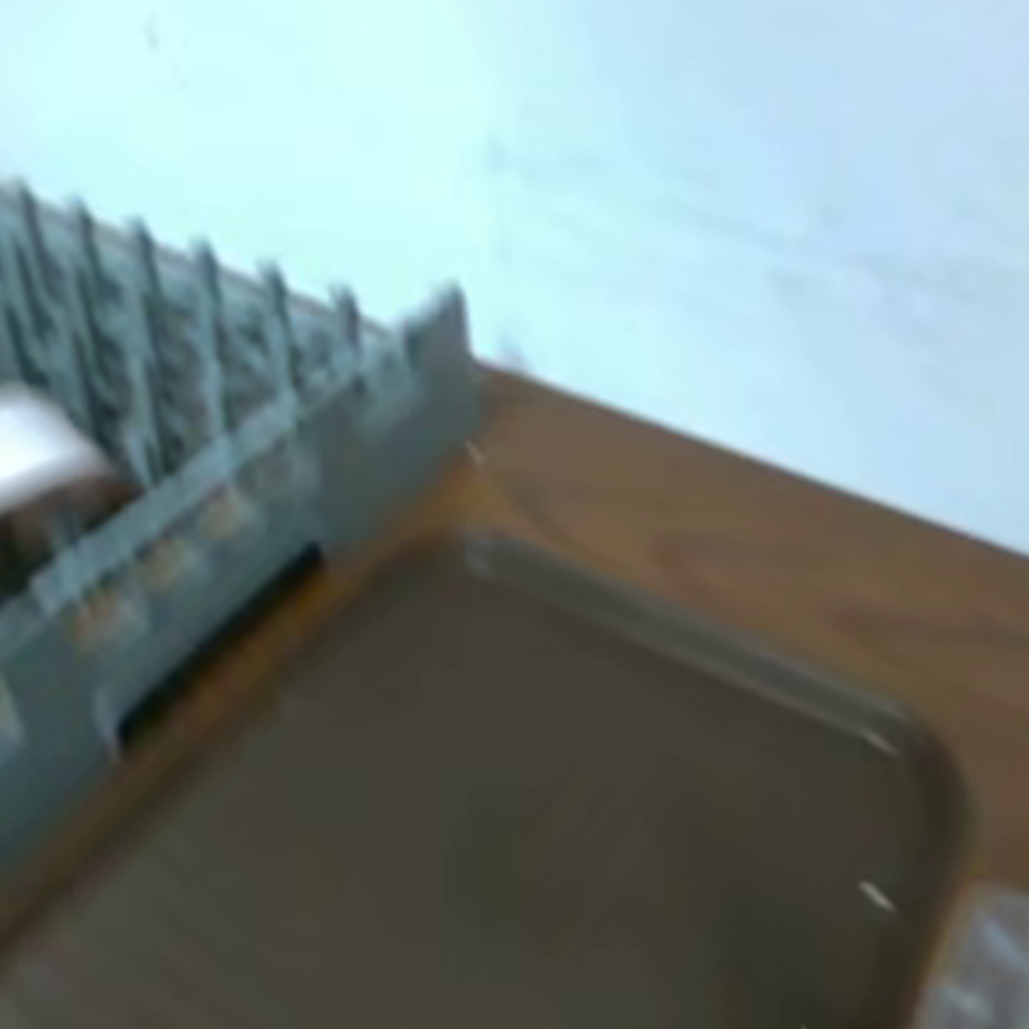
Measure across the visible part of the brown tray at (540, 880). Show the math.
True size ≈ 34.2 cm
Edges: (131, 834), (964, 834)
Size in pixels = 964 - 131 = 833 px
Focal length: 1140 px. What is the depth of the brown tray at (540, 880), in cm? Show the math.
Depth = focal length * true size / size in pixels = 1140 * 34.2 / 833 = 46.8 cm
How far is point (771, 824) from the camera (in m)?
0.475
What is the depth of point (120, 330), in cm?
73.8
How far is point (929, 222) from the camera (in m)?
0.551
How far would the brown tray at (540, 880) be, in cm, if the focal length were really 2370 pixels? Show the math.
Depth = focal length * true size / size in pixels = 2370 * 34.2 / 833 = 97.3 cm
